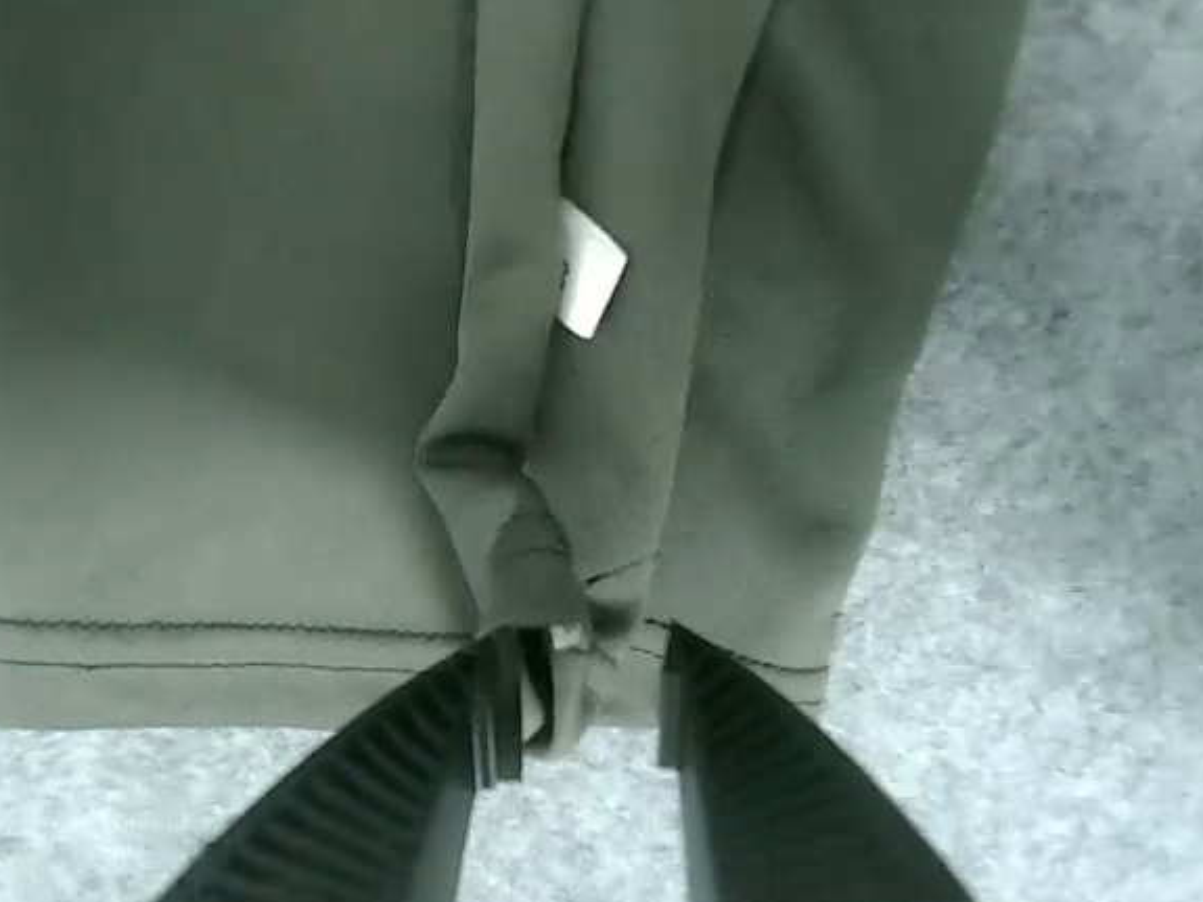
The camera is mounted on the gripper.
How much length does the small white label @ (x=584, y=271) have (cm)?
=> 1.7cm
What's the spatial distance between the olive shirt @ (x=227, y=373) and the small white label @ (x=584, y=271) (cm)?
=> 5.7cm
